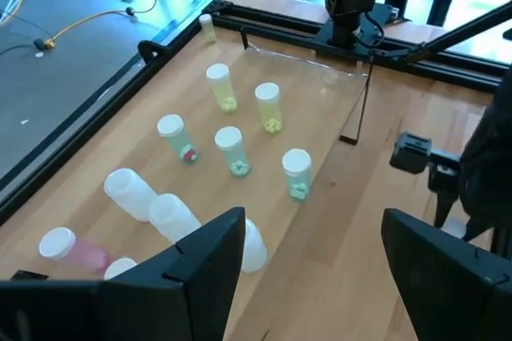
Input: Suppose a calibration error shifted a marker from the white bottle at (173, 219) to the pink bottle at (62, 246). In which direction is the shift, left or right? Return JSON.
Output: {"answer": "left"}
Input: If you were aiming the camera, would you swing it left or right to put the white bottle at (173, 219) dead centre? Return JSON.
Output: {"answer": "left"}
